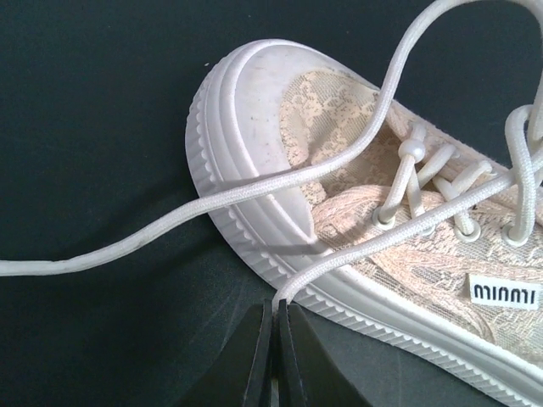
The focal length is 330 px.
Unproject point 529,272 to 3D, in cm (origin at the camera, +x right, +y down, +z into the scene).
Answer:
(9.4, 2.4, 12.0)

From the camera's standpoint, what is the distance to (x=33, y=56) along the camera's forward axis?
0.15 m

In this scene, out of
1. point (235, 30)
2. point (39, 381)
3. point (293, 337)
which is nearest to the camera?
point (293, 337)

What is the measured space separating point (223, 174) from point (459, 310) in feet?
0.33

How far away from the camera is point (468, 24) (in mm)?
273

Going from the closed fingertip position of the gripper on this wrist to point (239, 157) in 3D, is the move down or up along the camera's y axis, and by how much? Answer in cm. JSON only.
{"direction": "up", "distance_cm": 5.1}

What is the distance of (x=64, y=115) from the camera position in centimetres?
14.6

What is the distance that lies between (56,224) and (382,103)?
134mm

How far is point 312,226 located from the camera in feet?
0.39

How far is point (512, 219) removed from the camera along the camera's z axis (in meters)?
0.12

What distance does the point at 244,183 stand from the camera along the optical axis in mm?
120

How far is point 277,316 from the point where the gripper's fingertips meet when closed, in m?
0.009

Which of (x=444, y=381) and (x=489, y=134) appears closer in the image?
(x=444, y=381)

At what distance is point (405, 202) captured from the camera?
0.424 ft

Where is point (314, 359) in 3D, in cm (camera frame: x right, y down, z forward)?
(0.8, 2.8, 6.1)

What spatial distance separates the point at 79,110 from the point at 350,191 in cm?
12.5

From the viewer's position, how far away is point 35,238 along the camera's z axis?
12.8 centimetres

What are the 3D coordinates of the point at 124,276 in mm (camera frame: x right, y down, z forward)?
(-60, 29, 134)

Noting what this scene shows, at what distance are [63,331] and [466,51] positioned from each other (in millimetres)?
317

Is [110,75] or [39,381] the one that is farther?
[110,75]

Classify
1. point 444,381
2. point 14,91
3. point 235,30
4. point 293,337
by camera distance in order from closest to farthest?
point 293,337
point 14,91
point 444,381
point 235,30

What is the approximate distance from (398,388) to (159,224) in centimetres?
13.3

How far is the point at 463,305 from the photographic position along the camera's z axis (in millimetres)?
121

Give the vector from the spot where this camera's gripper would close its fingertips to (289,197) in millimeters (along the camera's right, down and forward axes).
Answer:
(6, -36, 23)

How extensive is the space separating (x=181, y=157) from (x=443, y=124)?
0.577 feet

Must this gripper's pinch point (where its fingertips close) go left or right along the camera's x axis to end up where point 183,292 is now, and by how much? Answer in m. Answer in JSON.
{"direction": "left", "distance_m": 0.038}

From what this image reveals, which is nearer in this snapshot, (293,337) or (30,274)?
(293,337)
